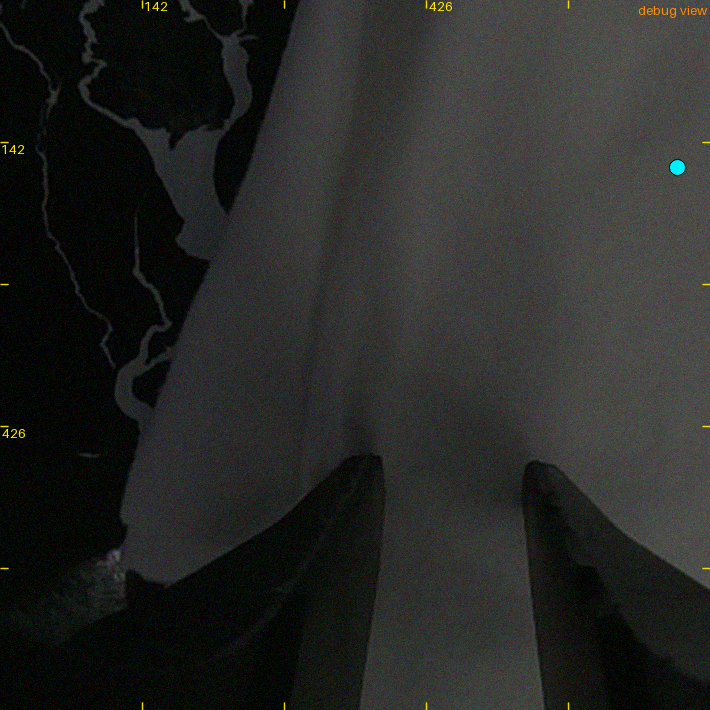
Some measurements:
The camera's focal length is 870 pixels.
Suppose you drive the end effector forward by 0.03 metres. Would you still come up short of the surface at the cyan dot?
Yes.
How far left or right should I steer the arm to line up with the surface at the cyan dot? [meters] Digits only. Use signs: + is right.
0.044
